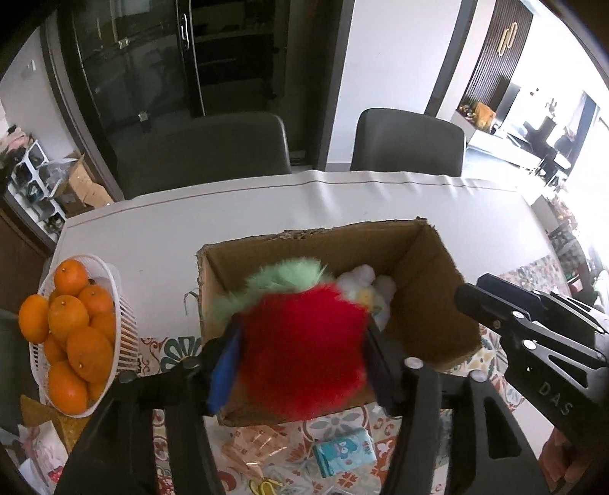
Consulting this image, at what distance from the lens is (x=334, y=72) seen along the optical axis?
2.894ft

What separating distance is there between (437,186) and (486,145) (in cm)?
235.1

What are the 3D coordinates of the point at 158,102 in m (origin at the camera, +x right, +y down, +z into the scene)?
(-0.790, -0.857, 0.890)

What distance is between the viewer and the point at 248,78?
127.5cm

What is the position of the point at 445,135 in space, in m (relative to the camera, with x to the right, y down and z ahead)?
(0.395, -0.339, 0.486)

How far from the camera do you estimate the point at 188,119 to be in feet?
3.444

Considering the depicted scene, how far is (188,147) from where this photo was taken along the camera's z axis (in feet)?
1.235

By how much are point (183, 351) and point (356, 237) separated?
0.270 m

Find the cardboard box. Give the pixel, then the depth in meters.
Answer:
[430, 267], 0.233 meters

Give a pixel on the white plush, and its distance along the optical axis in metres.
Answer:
(365, 289), 0.249 metres

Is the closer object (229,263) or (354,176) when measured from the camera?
(229,263)

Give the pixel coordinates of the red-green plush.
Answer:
(301, 343)

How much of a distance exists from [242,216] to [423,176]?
0.429m

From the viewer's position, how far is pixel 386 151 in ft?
1.606

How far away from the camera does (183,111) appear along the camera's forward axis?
99.6 centimetres

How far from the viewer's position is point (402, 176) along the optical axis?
1.564 feet

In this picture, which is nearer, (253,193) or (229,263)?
(229,263)

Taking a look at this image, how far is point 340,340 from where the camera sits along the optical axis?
101 millimetres

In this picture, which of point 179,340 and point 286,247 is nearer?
point 286,247

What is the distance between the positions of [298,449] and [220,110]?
2030 mm
